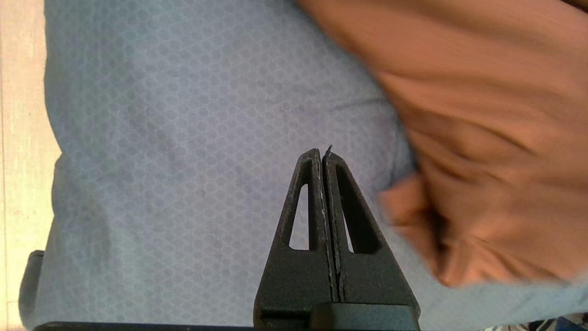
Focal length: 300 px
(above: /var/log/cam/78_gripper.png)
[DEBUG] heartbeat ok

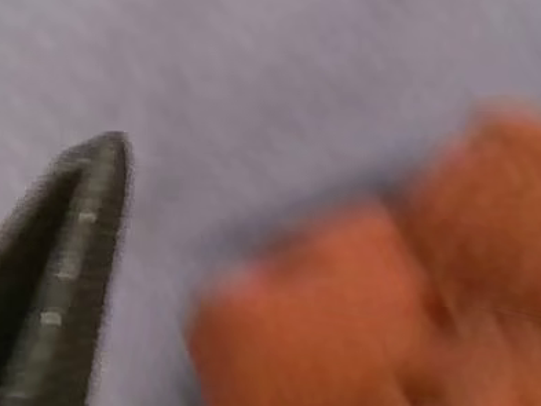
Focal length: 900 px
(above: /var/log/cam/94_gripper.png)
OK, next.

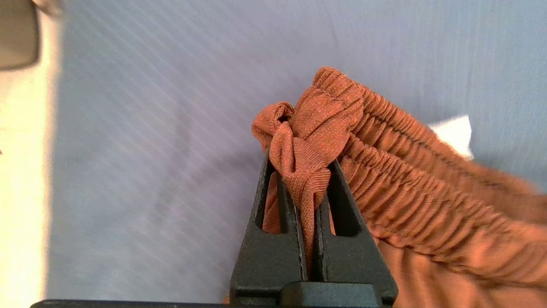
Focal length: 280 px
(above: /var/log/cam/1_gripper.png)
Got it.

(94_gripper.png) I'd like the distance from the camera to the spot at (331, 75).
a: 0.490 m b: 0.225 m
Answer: b
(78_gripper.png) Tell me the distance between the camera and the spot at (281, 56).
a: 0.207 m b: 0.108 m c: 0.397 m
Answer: a
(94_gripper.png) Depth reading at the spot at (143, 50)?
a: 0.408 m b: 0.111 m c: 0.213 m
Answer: c
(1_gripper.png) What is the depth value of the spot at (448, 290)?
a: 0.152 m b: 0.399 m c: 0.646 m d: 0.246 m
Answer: a
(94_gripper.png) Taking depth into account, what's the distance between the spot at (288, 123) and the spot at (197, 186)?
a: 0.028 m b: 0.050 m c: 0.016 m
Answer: a
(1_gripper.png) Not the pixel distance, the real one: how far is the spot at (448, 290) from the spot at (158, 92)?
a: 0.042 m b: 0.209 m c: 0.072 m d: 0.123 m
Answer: b
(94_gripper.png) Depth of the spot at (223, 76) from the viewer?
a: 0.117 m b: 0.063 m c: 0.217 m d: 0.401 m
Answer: c
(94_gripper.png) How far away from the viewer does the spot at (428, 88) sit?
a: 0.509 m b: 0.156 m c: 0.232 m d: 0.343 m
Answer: c
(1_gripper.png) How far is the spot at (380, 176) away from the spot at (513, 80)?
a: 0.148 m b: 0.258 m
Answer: a
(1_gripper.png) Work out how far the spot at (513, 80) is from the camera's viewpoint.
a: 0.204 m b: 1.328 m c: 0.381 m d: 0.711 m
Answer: a
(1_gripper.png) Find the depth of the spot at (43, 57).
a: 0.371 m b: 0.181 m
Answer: b
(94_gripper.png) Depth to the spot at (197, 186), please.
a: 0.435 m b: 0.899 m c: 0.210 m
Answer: c
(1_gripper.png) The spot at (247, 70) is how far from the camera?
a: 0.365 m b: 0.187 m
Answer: b
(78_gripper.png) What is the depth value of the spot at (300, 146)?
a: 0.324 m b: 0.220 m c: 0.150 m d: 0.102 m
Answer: b
